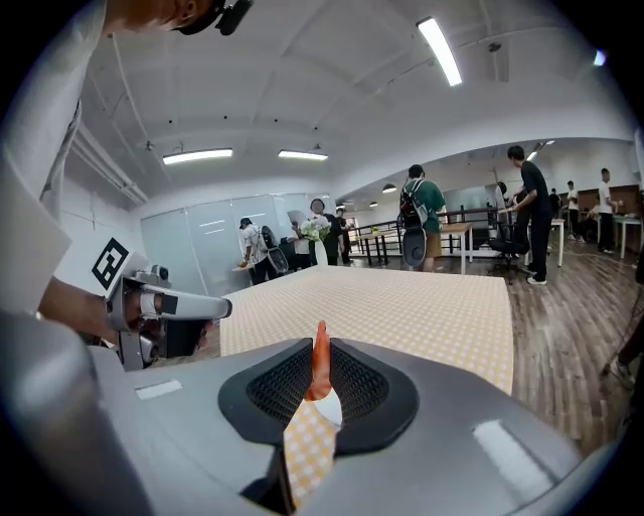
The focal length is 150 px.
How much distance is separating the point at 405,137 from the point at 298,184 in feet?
9.85

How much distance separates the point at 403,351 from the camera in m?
0.26

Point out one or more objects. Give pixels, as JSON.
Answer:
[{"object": "shrimp", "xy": [320, 364]}]

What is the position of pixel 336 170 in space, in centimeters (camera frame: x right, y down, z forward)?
(46.9, -288.7, 448.1)

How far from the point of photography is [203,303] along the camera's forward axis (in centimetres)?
13.1

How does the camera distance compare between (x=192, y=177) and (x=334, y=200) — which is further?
(x=334, y=200)

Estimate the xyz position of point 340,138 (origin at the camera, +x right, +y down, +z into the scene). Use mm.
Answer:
(520, -3411, 3582)

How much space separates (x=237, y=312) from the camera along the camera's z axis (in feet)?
1.98

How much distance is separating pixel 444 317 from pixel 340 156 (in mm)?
5088

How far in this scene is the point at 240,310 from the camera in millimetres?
625

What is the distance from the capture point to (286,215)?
12.977 feet

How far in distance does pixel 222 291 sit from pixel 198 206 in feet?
6.60

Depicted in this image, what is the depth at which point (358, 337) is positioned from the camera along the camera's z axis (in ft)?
1.10

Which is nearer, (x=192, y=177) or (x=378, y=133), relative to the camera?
(x=192, y=177)

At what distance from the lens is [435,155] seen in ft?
7.54

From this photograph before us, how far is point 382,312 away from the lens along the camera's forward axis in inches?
16.21

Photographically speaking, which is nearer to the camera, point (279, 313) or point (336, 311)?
point (336, 311)

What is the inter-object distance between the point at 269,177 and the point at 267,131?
1.24 metres
